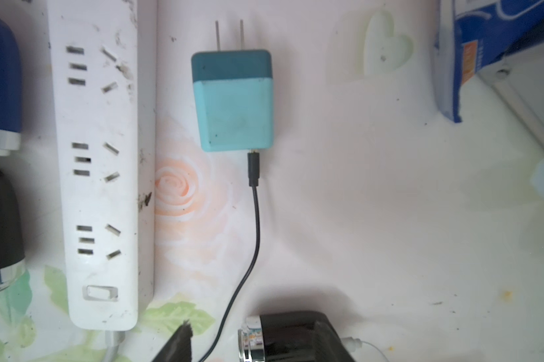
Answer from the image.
(1) When handing tools across in bottom-to-top image order, which of the teal adapter or the black electric shaver passes over first?
Solution: The black electric shaver
(2) If the photo is trimmed a little at a time from the top, which of the black electric shaver or the teal adapter gets cut off first?
Solution: The teal adapter
(3) Looking from the camera, where would a wedge on the teal adapter stop it from drifting sideways into the white plug, right or left?
Solution: Right
(4) An instruction says 'move ___ from the teal adapter to reach the white plug' in the camera's view. Which word would make it wrong, left or right?
Solution: Left
(5) Leaving out the nearer of the white plug and the teal adapter to the camera, is the teal adapter the one left?
Solution: No
